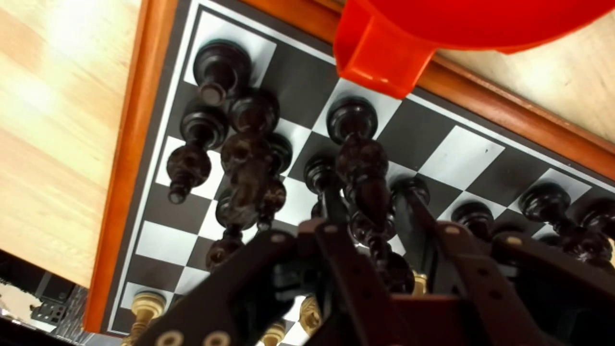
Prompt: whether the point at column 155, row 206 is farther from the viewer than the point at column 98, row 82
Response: yes

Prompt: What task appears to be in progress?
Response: Handling chess pieces

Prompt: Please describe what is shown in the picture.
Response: A dark gripper reaches over a wooden-framed board with dark and pale game pieces, beside a bright red plastic object on a light wooden surface.

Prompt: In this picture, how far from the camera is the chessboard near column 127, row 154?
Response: 23 centimeters

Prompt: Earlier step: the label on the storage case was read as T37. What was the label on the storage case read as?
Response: T37

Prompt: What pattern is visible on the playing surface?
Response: Black and white checks

